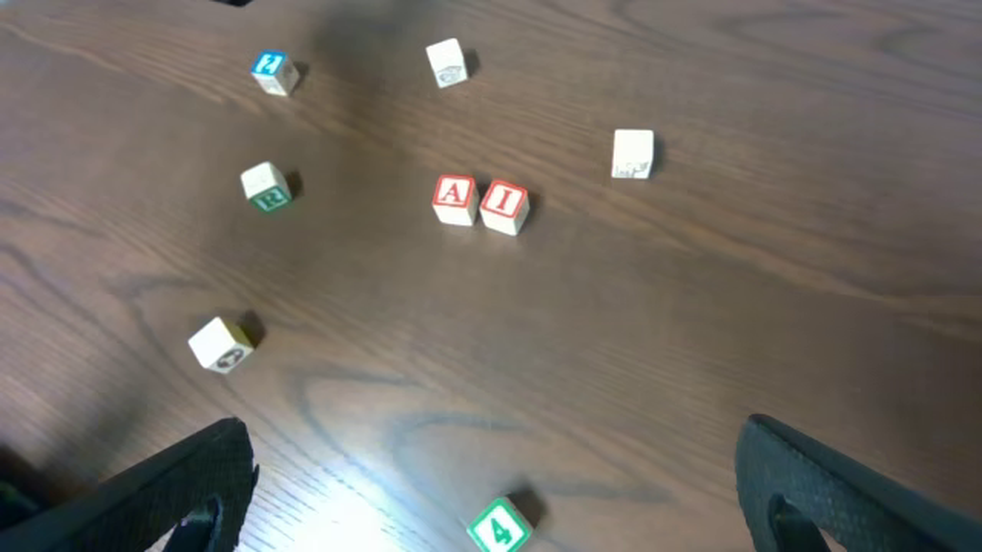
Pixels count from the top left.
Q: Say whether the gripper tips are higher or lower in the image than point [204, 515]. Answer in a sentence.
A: In the image, the gripper tips appear higher than point [204, 515].
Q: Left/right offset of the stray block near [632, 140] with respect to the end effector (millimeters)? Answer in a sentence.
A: Relative to the jaws, the side-to-side position of the stray block near [632, 140] is 117 mm right.
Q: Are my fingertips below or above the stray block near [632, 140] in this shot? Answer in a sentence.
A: In the shot, the fingertips are below the stray block near [632, 140].
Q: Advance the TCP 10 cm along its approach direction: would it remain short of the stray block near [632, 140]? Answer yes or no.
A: yes
